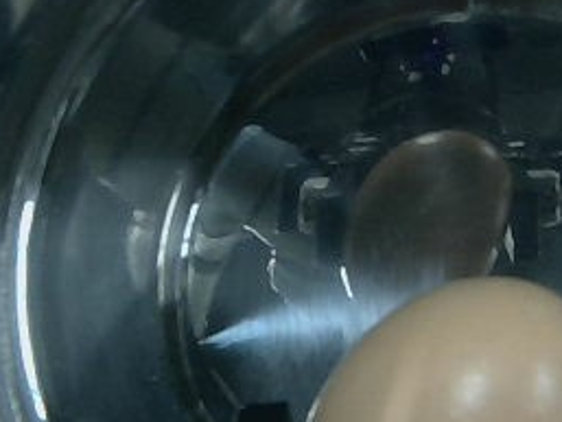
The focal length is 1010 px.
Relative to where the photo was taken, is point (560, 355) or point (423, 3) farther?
point (423, 3)

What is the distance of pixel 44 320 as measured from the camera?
186 millimetres

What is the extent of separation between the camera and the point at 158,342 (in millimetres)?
204

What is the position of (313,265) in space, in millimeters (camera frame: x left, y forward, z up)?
(-7, 202, -11)

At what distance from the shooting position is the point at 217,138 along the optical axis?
0.635 ft

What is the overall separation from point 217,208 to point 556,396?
0.086 metres

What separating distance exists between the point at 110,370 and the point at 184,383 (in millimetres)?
17

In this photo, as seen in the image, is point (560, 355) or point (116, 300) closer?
point (560, 355)

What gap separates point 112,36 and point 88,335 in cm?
5.8

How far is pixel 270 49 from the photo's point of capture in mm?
186

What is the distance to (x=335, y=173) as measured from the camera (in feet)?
0.652

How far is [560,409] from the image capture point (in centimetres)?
13.3

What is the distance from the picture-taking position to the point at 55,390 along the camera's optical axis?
0.625ft

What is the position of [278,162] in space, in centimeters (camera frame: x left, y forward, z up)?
(0.0, 19.8, 0.9)

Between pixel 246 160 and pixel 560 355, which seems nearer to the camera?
pixel 560 355

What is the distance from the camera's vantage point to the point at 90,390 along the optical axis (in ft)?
0.642

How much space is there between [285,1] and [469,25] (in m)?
0.037

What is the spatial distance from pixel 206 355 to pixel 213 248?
0.073ft

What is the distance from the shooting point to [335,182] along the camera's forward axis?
0.652 feet

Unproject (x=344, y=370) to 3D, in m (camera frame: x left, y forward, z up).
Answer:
(-0.009, 0.142, -0.022)

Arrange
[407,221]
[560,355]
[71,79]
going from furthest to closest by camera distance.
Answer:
[407,221], [71,79], [560,355]

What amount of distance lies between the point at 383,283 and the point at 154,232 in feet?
0.149

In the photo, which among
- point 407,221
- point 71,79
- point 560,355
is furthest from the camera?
point 407,221
